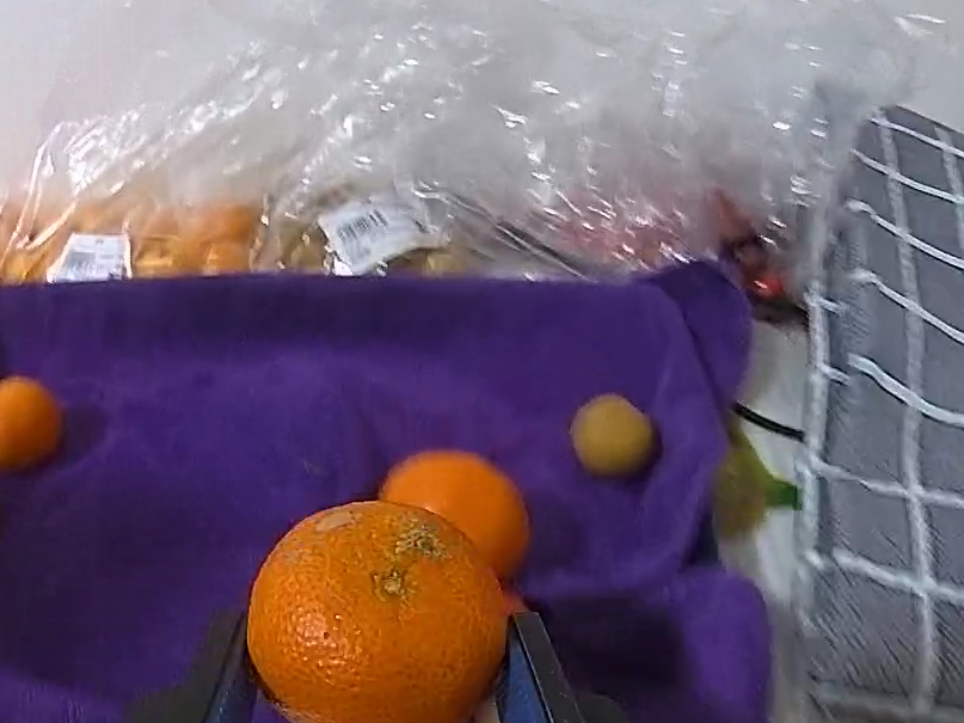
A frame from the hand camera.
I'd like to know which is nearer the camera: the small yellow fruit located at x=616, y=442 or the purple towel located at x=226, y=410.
the small yellow fruit
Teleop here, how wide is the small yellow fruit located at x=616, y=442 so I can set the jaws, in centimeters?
about 2.9 centimeters
